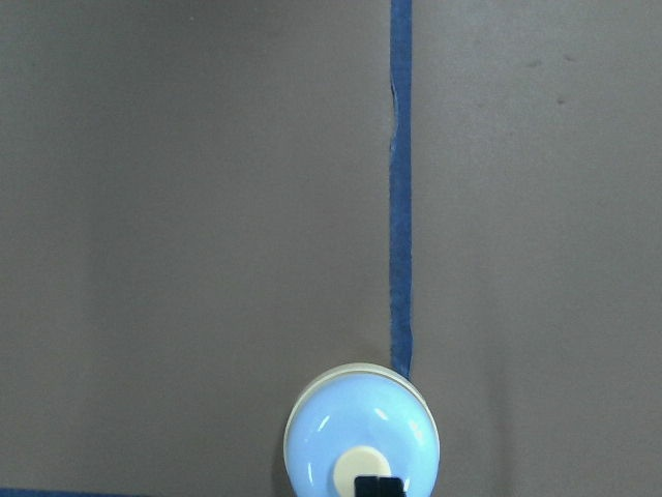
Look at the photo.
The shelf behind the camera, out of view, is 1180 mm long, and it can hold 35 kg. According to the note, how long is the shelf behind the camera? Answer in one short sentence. The shelf is 1180 mm long.
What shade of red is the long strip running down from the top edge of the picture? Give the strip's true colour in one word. Blue
What distance separates the bell at [362, 440] from the spot at [425, 230]? (Unit: mm) Answer in a sentence. My estimate is 95 millimetres.
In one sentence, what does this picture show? A shiny dome with a pale round centre sits on a flat grey-brown surface marked with narrow strips.
Need depth of the spot at [201, 479] from the camera. (Unit: mm) Tell me briefly. Roughly 209 millimetres from the viewpoint.
The bell at [362, 440] — depth? (Unit: mm) Tell me briefly. 173 millimetres, roughly.
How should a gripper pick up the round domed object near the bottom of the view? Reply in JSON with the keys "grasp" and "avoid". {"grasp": "close gently on opposite sides of the rim", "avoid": "pressing down on the centre of the dome"}
